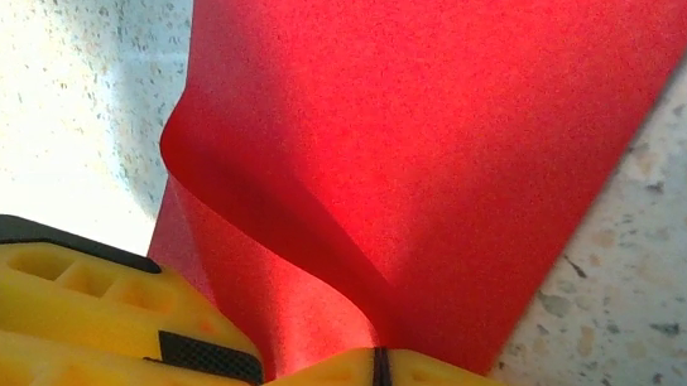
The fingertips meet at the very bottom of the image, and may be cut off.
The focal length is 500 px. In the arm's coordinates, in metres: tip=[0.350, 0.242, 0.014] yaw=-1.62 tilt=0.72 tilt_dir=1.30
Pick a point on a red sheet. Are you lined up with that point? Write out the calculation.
Red sheet: pixel (432, 61)
Going straight down, the gripper lands at: (400, 357)
Error right in the picture ≈ 0.007 m
Error up in the picture ≈ 0.057 m
Picture right, in the arm's axes = (cos(yaw), sin(yaw)) = (cos(-1.62), sin(-1.62)) = (-0.049, -0.999)
Picture up, in the arm's axes = (-sin(yaw), cos(yaw)) = (0.999, -0.049)
Move = error right × picture right + error up × picture up = 0.007 × (-0.049, -0.999) + 0.057 × (0.999, -0.049) = (0.057, -0.010) m
Goal = tip + move = (0.350, 0.242) + (0.057, -0.010) = (0.407, 0.232) m
Length of the move = √(0.057² + (-0.010)²) = 0.058 m
Lined up (within 0.02 m)? 0.058 ≥ 0.02, so no
